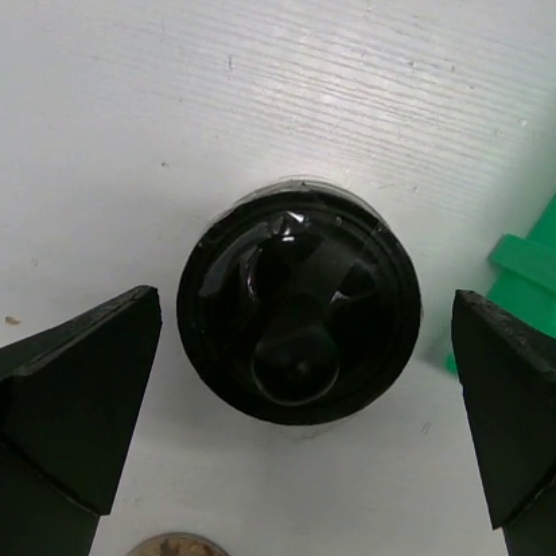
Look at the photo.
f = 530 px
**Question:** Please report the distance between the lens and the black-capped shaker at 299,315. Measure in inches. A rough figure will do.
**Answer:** Estimated at 4 in.

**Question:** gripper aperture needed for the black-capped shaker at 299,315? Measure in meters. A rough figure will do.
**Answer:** Best guess: 0.06 m.

